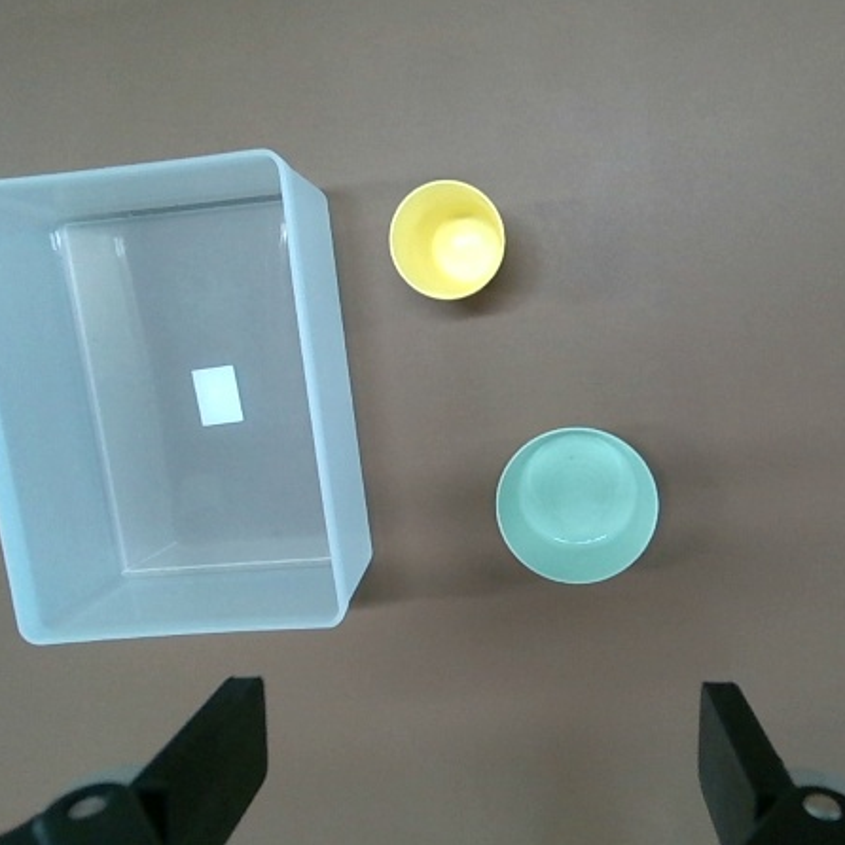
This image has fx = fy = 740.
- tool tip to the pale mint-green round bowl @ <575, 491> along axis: 42.6 cm
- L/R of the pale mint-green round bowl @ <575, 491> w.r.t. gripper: right
